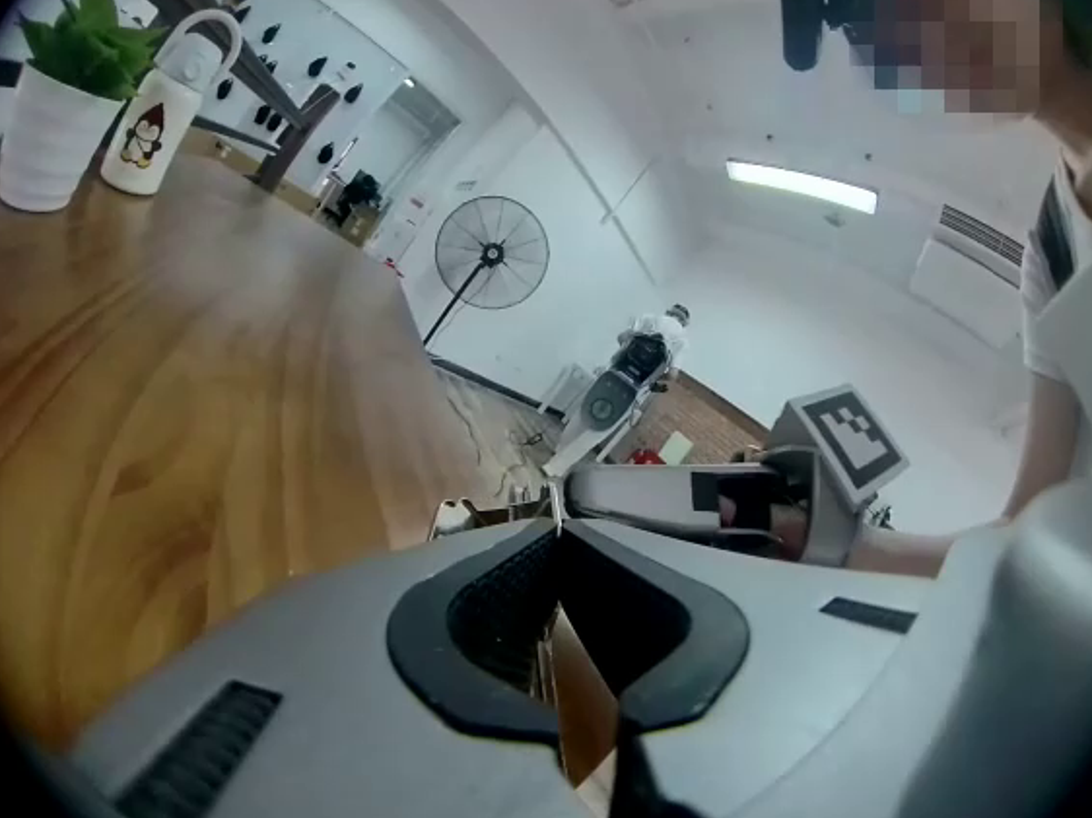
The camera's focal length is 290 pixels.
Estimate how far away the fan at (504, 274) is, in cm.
208.6
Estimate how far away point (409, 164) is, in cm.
539.7
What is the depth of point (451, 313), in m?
2.331
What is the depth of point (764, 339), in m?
2.768
